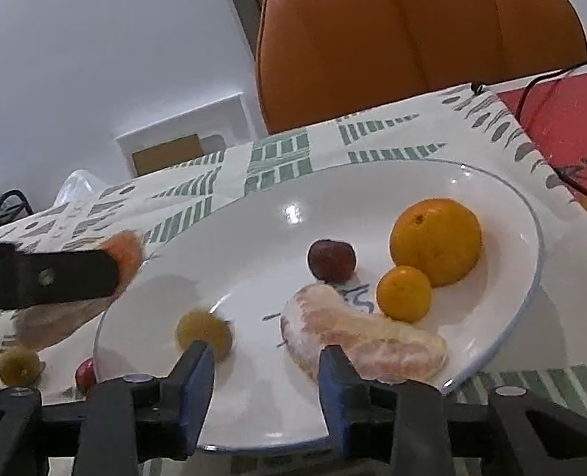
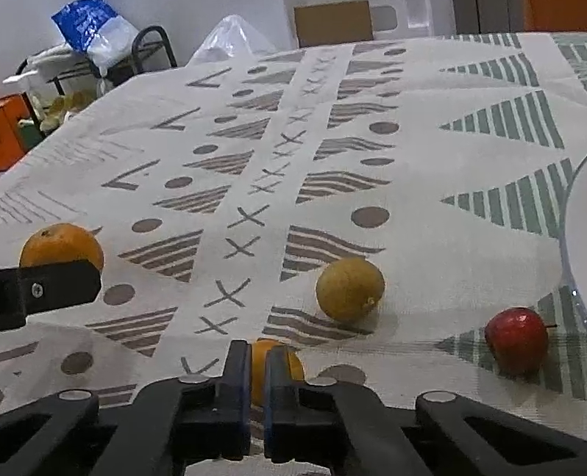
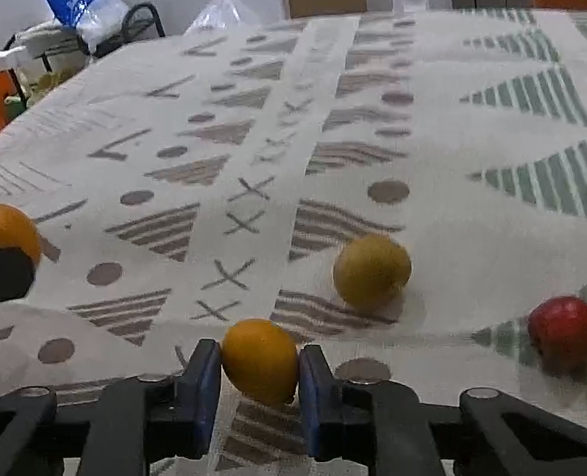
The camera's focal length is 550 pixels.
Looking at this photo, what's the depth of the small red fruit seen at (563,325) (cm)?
15.1

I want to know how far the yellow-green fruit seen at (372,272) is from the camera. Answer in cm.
18.8

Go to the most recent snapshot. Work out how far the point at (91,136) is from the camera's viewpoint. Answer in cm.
36.4

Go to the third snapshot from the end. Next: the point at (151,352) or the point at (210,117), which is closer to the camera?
point at (151,352)

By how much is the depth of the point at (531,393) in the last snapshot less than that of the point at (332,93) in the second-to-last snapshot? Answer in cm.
24.6

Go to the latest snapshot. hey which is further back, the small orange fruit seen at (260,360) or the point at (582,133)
point at (582,133)

